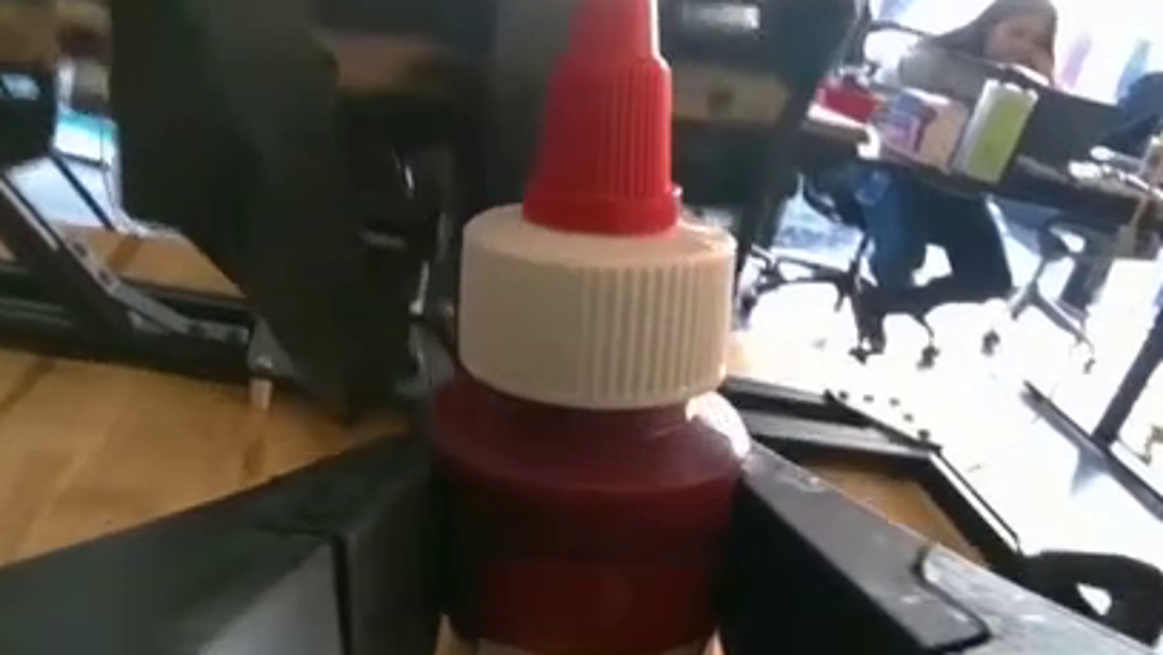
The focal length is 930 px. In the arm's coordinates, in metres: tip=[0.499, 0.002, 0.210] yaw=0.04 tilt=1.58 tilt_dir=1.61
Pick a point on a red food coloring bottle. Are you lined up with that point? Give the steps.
Red food coloring bottle: pixel (584, 464)
Spot straight below the gripper: below the image
Error right in the image ≈ -0.006 m
Error up in the image ≈ -0.023 m (measured in the arm's xy plane; from this camera angle, the point appears above the landing spot)
Image right, in the arm's axes = (cos(yaw), sin(yaw)) = (cos(0.04), sin(0.04)) = (0.999, 0.040)
Image up, in the arm's axes = (-sin(yaw), cos(yaw)) = (-0.040, 0.999)
Move = error right × image right + error up × image up = -0.006 × (0.999, 0.040) + (-0.023) × (-0.040, 0.999) = (-0.005, -0.023) m
Goal = tip + move = (0.499, 0.002) + (-0.005, -0.023) = (0.494, -0.021) m
Distance to move = √((-0.005)² + (-0.023)²) = 0.024 m
Lined up (within 0.02 m)? 0.024 ≥ 0.02, so no
